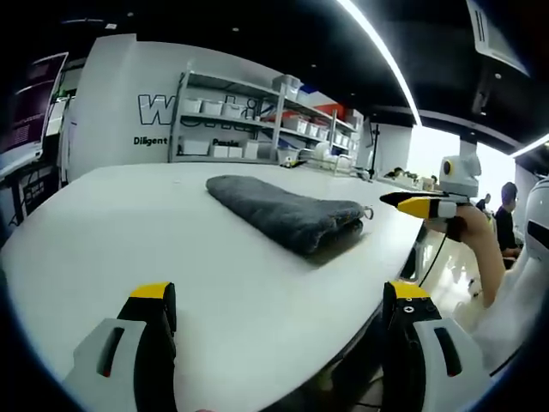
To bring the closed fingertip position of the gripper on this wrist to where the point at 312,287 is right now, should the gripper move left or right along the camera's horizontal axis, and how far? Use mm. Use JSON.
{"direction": "right", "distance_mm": 37}

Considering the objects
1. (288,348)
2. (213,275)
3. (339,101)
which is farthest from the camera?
(339,101)

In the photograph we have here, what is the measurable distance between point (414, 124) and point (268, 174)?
6369mm

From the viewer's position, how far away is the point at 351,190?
31.63 inches

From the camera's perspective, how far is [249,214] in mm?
295

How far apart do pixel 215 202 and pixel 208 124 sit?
2.690 m

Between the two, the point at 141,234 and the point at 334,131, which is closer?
the point at 141,234

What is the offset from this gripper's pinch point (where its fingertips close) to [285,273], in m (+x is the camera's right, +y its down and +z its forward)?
(0.010, 0.022, 0.060)

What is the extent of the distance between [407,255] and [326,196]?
1.185 ft

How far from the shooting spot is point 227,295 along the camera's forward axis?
14.1 centimetres

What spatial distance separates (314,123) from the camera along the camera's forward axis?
13.335 feet

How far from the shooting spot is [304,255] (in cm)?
22.6

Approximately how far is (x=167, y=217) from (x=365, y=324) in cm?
31.3

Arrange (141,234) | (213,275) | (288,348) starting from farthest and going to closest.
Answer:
(141,234), (213,275), (288,348)

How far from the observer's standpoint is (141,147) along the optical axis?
1945mm

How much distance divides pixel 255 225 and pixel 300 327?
0.186 meters

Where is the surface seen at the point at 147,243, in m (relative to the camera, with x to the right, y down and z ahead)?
(-0.167, 0.048, 0.185)

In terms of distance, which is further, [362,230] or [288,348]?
[362,230]

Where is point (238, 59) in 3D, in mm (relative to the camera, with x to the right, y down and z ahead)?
(-702, -2592, 2407)

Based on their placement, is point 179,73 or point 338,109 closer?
point 179,73

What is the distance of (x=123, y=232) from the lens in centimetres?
18.9

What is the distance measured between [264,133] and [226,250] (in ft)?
10.913

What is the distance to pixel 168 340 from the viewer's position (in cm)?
5.8

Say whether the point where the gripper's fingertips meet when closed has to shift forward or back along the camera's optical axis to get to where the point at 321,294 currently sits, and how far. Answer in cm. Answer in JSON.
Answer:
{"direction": "forward", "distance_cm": 3.2}

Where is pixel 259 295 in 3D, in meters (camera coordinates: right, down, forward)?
(-0.017, 0.080, 0.147)

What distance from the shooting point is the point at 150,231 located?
0.212 m

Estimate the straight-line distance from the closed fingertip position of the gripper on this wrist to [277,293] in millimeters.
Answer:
42
